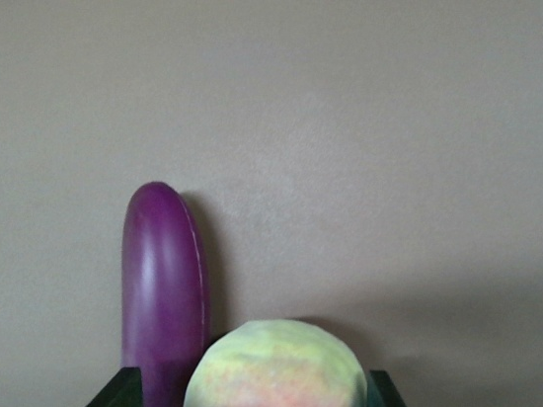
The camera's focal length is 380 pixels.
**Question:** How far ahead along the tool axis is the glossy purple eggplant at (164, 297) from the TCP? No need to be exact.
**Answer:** ~1 cm.

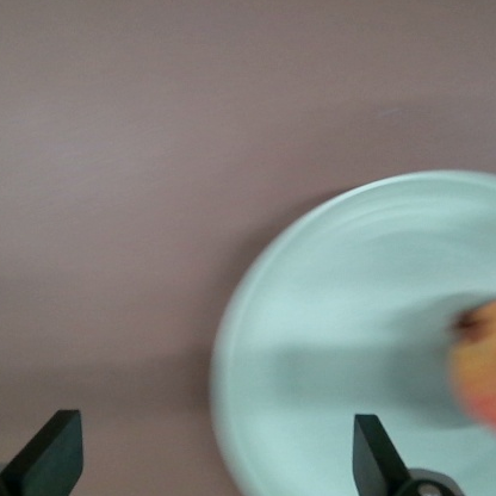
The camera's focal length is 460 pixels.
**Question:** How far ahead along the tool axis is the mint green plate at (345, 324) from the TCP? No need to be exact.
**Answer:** ~10 cm.

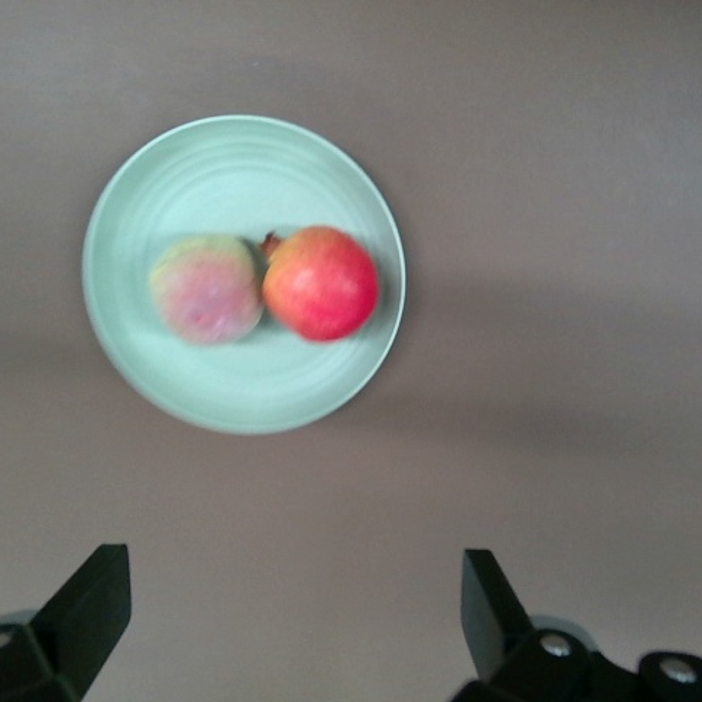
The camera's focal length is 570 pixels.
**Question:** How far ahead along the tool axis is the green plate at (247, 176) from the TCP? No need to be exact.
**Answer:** ~25 cm.

